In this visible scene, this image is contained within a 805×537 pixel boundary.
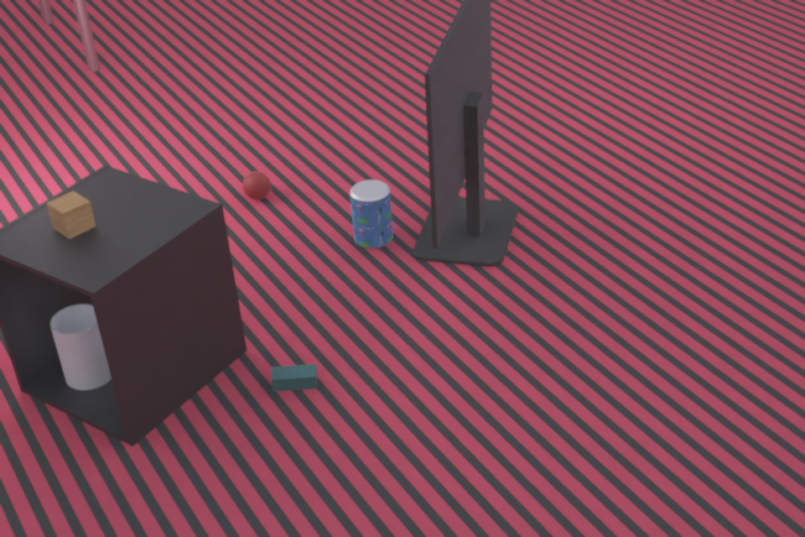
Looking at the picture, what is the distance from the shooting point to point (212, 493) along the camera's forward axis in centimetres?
167.6

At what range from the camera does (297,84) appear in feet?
9.124

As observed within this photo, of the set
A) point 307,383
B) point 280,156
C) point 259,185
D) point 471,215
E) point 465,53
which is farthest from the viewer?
point 280,156

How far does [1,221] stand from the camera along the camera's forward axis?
2333 mm

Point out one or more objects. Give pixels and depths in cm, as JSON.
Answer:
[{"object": "mug", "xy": [80, 347], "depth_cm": 182.3}, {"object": "ball", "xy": [257, 185], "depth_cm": 231.2}]

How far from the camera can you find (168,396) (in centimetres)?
180.7

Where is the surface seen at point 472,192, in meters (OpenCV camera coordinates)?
(0.128, -0.138, 2.122)

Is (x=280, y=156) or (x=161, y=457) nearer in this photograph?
(x=161, y=457)

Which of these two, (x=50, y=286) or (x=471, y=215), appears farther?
(x=471, y=215)

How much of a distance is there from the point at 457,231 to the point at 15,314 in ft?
2.667

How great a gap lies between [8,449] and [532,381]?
81.6cm

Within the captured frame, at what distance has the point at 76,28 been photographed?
3.146 m

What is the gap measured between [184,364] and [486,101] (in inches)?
32.42

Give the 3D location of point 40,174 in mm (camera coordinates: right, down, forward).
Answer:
(-773, -201, 2487)

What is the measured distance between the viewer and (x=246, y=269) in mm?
2144

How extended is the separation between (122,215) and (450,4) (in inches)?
63.02

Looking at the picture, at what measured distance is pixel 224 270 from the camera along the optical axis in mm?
1834

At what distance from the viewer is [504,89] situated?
2.697 metres
